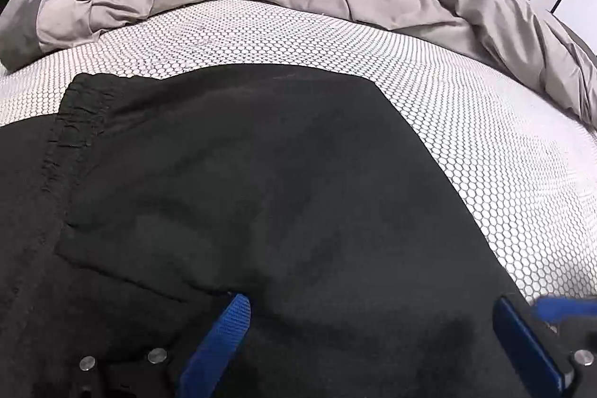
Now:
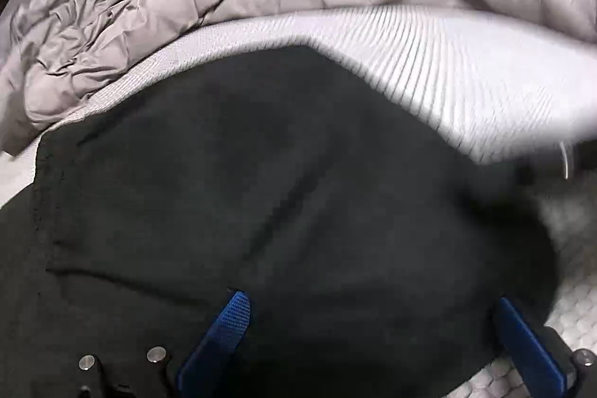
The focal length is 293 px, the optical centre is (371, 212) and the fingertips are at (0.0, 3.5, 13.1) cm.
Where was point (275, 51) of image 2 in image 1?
[331, 76]
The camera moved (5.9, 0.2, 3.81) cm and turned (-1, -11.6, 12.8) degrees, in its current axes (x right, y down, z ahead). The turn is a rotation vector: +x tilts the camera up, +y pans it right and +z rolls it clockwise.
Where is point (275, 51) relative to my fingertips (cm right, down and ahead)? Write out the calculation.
Match in image 1: (331, 76)
Lens distortion: too large to triangulate
Estimated depth ≈ 23.6 cm
Right of the camera ≈ -9.1 cm
Down from the camera ≈ -15.2 cm
From the fingertips = (right, down, depth) − fingertips = (-9.1, -15.2, 23.6) − (0.0, 3.5, 13.1) = (-9.1, -18.7, 10.5) cm
Between the fingers? no
